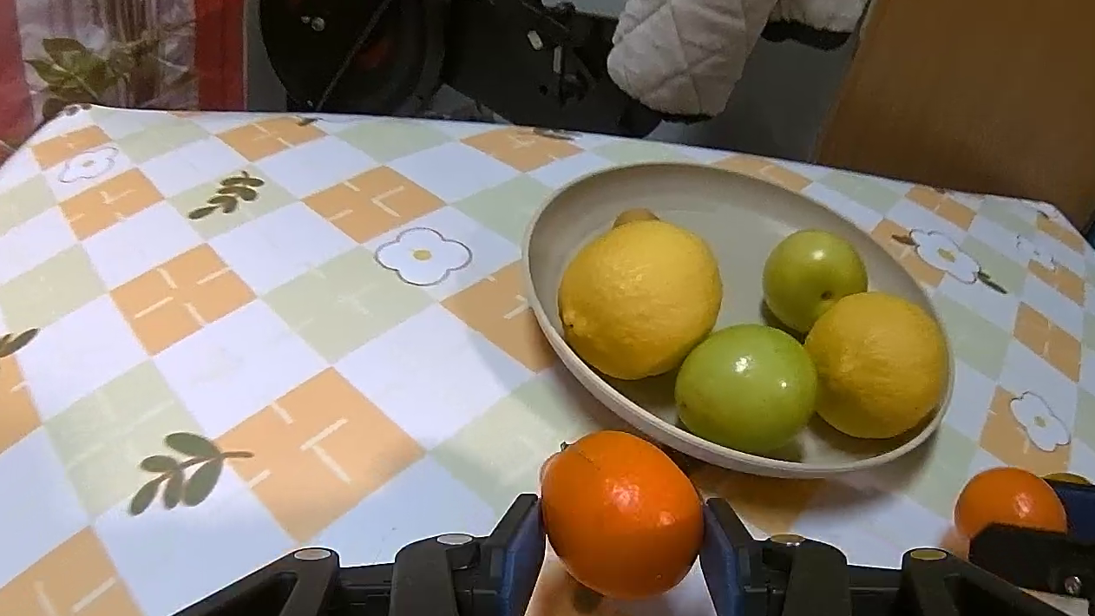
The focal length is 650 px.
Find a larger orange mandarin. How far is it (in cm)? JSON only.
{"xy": [621, 513], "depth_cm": 13.6}
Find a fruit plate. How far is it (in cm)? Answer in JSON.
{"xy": [742, 215], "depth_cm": 34.3}
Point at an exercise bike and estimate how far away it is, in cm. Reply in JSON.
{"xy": [365, 19], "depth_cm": 97.6}
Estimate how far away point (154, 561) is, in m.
0.16
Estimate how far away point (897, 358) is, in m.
0.22
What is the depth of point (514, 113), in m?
1.07
